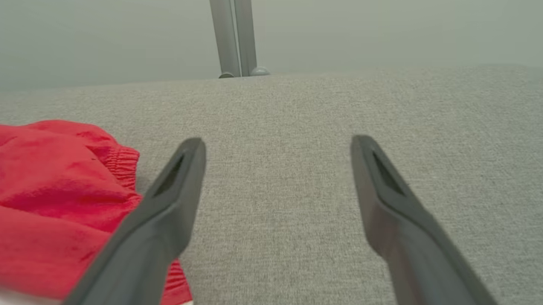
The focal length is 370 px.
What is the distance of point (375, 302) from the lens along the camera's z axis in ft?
0.650

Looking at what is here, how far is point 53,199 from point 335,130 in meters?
0.215

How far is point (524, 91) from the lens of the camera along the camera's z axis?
365 millimetres

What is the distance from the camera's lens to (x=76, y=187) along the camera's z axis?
0.193 meters

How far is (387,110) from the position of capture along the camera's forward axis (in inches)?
13.46

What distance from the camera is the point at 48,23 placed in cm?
66.8

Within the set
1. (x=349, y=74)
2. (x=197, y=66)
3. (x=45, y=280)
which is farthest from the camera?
(x=197, y=66)

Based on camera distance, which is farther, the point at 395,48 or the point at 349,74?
the point at 395,48

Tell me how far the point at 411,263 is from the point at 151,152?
0.263 meters

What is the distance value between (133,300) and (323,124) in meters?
0.272

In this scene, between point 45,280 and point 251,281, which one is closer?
point 45,280

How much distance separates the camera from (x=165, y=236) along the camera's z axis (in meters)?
0.084

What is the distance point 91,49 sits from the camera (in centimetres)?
70.0

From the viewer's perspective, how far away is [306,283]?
0.679 ft

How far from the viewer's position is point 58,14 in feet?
2.154

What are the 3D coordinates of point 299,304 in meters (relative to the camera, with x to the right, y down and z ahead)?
(0.015, 0.079, 0.199)

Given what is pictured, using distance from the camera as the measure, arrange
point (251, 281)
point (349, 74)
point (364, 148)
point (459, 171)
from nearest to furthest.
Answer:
point (364, 148), point (251, 281), point (459, 171), point (349, 74)

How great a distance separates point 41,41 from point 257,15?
1.410 feet

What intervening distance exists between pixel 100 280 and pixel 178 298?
0.108 m

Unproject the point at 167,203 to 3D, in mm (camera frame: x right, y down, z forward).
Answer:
(-24, 12, 86)

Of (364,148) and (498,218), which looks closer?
(364,148)

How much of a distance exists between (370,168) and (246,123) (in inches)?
9.71

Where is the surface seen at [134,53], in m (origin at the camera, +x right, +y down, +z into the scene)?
(-0.271, -0.196, 0.704)
